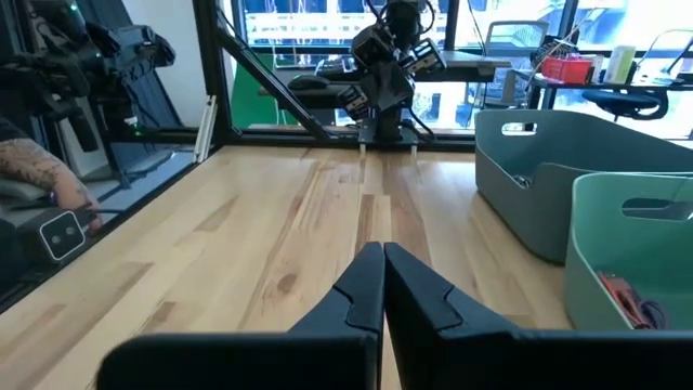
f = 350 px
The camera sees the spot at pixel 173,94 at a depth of 122 inches.
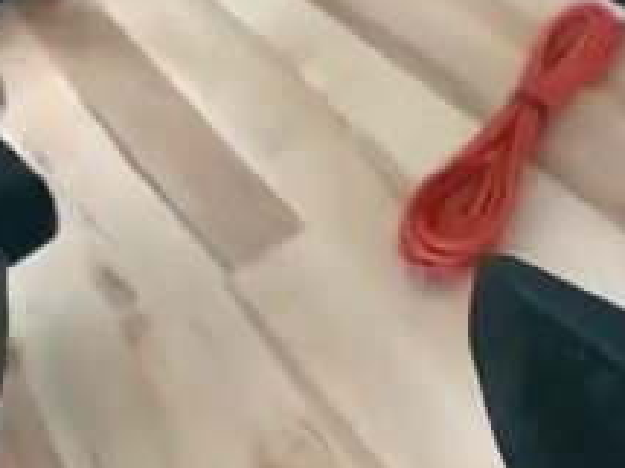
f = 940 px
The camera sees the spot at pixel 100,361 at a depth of 15 inches.
